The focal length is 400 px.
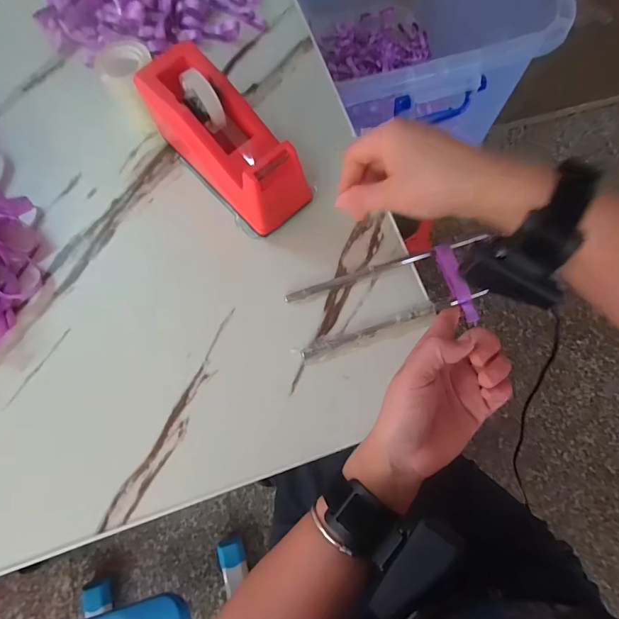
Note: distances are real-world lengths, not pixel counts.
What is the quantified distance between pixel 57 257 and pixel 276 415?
24.2 centimetres

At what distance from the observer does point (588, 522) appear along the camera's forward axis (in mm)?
863

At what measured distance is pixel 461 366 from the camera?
0.282m

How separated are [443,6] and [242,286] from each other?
684 millimetres

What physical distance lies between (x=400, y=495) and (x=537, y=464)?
866mm

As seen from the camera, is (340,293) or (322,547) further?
(340,293)

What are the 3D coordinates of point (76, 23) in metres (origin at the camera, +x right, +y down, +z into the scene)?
(-0.232, -0.286, 0.436)

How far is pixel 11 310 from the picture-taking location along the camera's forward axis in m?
0.345

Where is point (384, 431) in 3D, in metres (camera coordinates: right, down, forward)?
(0.053, 0.086, 0.268)

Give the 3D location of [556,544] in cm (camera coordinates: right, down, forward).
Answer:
(26.4, 25.1, 38.9)

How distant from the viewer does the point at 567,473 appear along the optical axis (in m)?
0.901

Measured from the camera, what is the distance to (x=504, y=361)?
0.264m

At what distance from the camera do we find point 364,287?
0.338m

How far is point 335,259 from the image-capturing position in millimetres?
350

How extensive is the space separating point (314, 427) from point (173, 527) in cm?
81.2

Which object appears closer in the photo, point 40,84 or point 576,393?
point 40,84

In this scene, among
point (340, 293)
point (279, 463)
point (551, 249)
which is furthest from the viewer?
point (340, 293)

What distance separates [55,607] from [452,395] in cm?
107.0

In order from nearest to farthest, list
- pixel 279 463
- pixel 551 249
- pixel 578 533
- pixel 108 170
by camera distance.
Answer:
pixel 551 249 < pixel 279 463 < pixel 108 170 < pixel 578 533

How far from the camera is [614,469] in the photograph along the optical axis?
895 mm

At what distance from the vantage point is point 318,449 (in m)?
0.297

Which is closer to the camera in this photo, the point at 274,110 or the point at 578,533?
the point at 274,110

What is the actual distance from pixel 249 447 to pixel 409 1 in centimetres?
84.1
